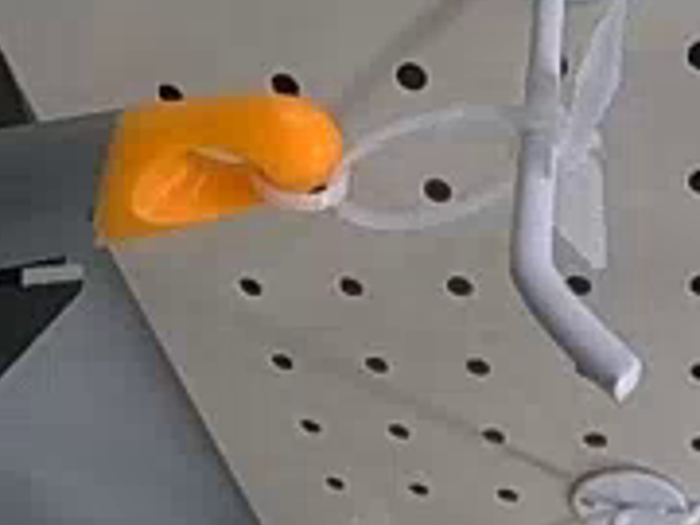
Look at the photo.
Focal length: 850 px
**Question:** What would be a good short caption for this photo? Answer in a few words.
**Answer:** Orange gripper holding a ribbon loop

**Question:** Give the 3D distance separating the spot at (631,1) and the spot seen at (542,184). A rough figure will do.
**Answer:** Approx. 8 cm.

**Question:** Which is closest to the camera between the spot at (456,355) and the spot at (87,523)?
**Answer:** The spot at (456,355).

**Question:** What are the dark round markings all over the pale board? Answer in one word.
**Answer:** Holes

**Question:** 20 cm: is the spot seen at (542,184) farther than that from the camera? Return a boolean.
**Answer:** False

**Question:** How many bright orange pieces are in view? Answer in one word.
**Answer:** One

